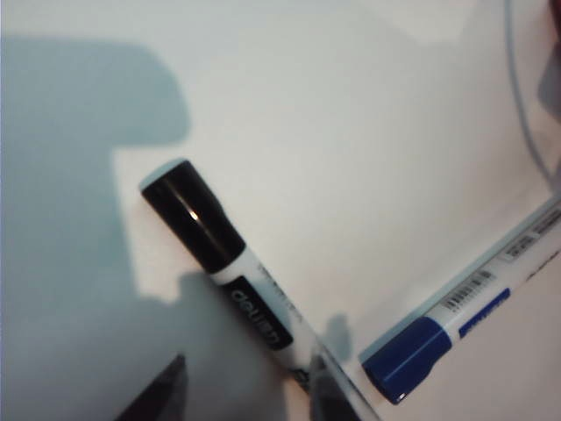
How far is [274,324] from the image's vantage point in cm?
12.1

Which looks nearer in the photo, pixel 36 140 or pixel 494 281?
pixel 36 140

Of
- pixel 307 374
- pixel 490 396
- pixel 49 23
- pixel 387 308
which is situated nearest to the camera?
pixel 49 23

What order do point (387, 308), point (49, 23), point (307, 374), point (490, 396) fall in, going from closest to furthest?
point (49, 23)
point (307, 374)
point (387, 308)
point (490, 396)

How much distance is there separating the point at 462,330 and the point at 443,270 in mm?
24

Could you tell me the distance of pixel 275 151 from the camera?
0.131 m

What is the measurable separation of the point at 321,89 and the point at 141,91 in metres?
0.058

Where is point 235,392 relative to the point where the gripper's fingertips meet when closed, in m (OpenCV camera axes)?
(-0.008, 0.022, 0.037)

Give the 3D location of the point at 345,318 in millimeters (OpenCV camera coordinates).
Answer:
(21, 39, 145)

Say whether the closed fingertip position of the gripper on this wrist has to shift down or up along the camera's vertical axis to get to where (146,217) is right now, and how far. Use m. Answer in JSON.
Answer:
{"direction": "up", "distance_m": 0.036}

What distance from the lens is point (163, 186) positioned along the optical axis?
0.109 meters

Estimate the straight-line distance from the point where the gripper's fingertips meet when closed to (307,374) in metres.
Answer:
0.038

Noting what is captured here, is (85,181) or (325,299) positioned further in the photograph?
(325,299)

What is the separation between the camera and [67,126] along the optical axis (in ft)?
0.357

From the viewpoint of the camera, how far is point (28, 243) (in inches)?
4.23

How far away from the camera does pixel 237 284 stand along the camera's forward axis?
0.382 feet

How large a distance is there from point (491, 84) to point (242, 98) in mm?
105

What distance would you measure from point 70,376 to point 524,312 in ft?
0.589

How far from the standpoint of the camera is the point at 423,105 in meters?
0.151

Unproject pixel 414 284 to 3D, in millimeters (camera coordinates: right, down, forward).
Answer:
(49, 28, 155)

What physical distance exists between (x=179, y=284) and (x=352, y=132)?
0.078 meters

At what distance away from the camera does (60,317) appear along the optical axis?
0.112 metres

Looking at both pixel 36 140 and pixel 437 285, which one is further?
pixel 437 285

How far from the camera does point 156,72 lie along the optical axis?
11.6 cm

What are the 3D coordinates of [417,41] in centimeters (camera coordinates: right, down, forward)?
(4.8, -6.3, 14.8)

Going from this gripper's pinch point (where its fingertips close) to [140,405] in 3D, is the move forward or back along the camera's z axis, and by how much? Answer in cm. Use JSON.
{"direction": "back", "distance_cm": 1.7}
